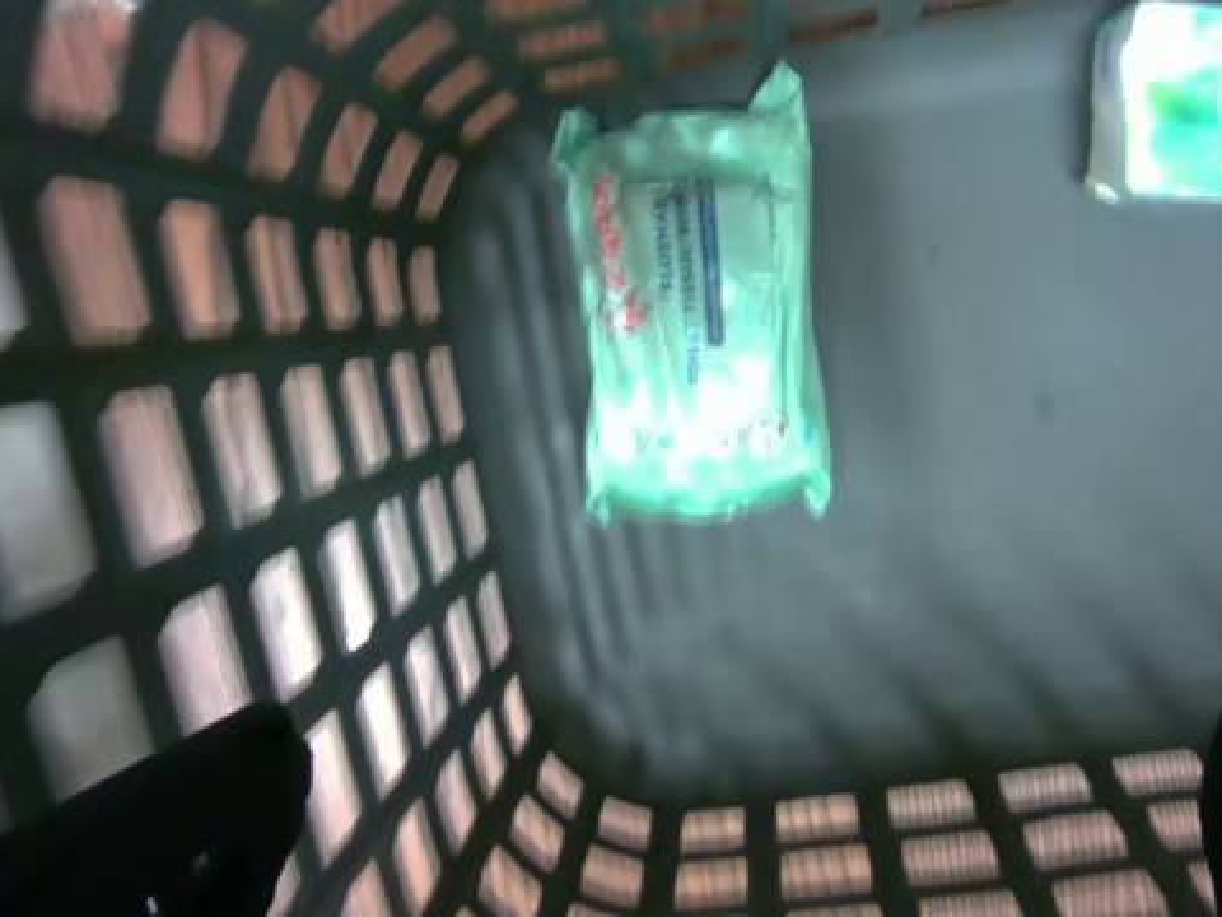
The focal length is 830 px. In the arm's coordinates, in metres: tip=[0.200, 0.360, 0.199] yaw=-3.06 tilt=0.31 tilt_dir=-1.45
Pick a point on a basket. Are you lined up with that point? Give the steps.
Basket: at (856, 711)
Where the gripper would land: (714, 492)
Error right in the image ≈ 0.050 m
Error up in the image ≈ -0.078 m
Image right, in the arm's axes = (cos(yaw), sin(yaw)) = (cos(-3.06), sin(-3.06)) = (-0.997, -0.082)
Image up, in the arm's axes = (-sin(yaw), cos(yaw)) = (0.082, -0.997)
Move = error right × image right + error up × image up = 0.050 × (-0.997, -0.082) + (-0.078) × (0.082, -0.997) = (-0.056, 0.074) m
Goal = tip + move = (0.200, 0.360) + (-0.056, 0.074) = (0.144, 0.434) m
Length of the move = √((-0.056)² + 0.074²) = 0.093 m
Lined up (within 0.02 m)? 0.093 ≥ 0.02, so no
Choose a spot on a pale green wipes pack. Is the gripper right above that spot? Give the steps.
Pale green wipes pack: at (688, 187)
Where the gripper would land: (714, 492)
Error right in the image ≈ -0.008 m
Error up in the image ≈ 0.089 m
Image right, in the arm's axes = (cos(yaw), sin(yaw)) = (cos(-3.06), sin(-3.06)) = (-0.997, -0.082)
Image up, in the arm's axes = (-sin(yaw), cos(yaw)) = (0.082, -0.997)
Move = error right × image right + error up × image up = -0.008 × (-0.997, -0.082) + 0.089 × (0.082, -0.997) = (0.015, -0.088) m
Goal = tip + move = (0.200, 0.360) + (0.015, -0.088) = (0.215, 0.272) m
Length of the move = √(0.015² + (-0.088)²) = 0.089 m
Lined up (within 0.02 m)? 0.089 ≥ 0.02, so no
